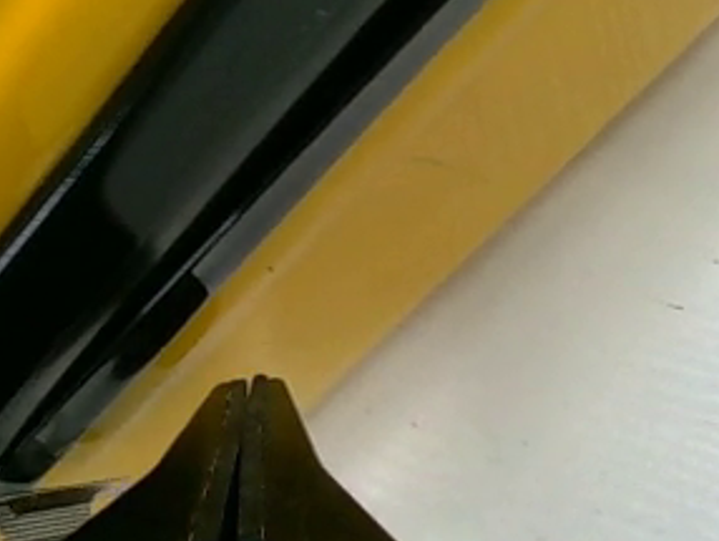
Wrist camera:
Based on this photo, what's the distance between point (476, 305) and point (707, 172)? Answer in cm. Answer in JSON.
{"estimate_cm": 5.6}

distance from camera to point (637, 195)? Answer in cm. Answer in JSON.
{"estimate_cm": 21.6}

Range to point (680, 262)? Answer in cm. Answer in JSON.
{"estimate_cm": 21.0}

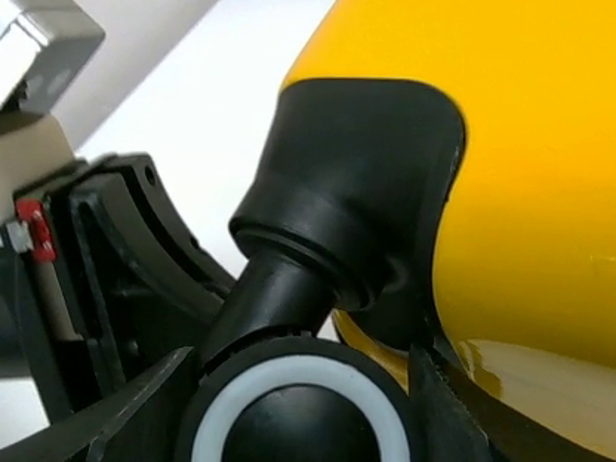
Based on this photo, what's the distance between point (373, 74) and point (159, 327)? Answer in cm. Answer in JSON.
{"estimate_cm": 11.5}

distance from camera to point (159, 327)? Answer in cm. Answer in JSON.
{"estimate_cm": 20.2}

Range to point (373, 74)? Answer in cm. Answer in JSON.
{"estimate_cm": 13.9}

